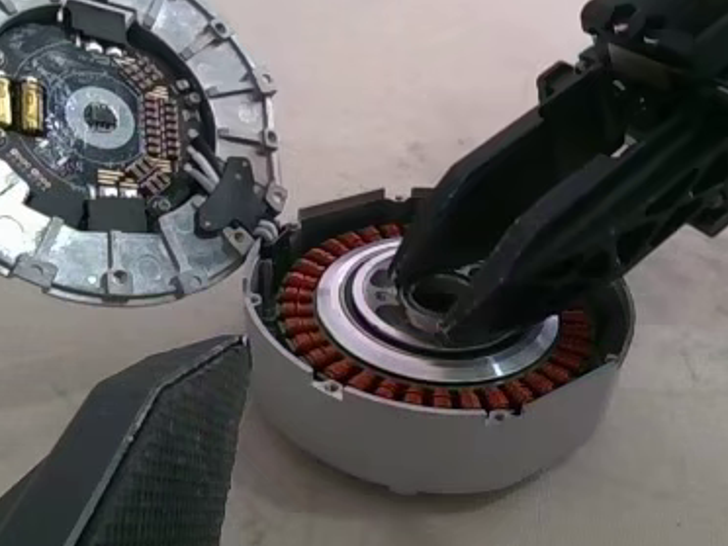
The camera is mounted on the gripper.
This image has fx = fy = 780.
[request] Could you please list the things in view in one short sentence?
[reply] An opened motor with copper coils, a round metal cover with a circuit board, and black gripper parts are in view.
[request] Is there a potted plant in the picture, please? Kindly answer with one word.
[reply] No
[request] How far does the camera sit from the point near (427, 411)? Answer in a sentence.
[reply] The point near (427, 411) lies at roughly 5.4 inches from the camera.
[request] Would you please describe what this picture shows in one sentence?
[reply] Black robotic gripper fingers reach into the center of an opened round motor with copper windings, while its metal cover holding a circuit board rests beside it on a pale surface.
[request] Is it the case that pixel (171, 42) lies farther from the camera than pixel (498, 541)? (yes/no)
[reply] Yes
[request] What's the depth to the lid near (55, 116)? Answer in a sentence.
[reply] The lid near (55, 116) appears at a camera distance of 6.4 inches.
